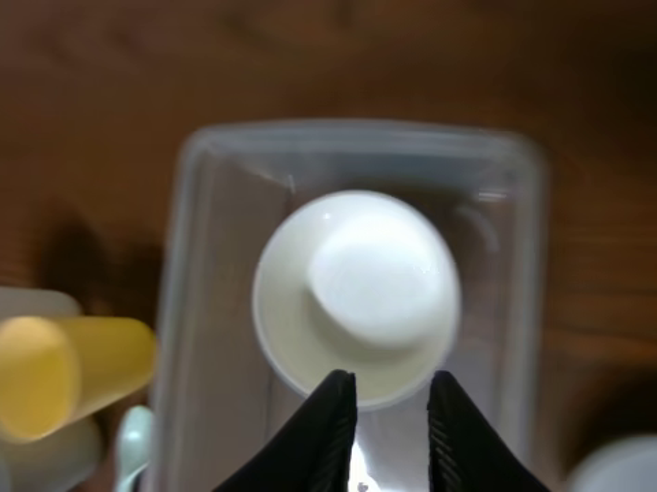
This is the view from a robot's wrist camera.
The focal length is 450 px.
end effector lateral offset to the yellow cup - 19 cm left
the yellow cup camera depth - 26 cm
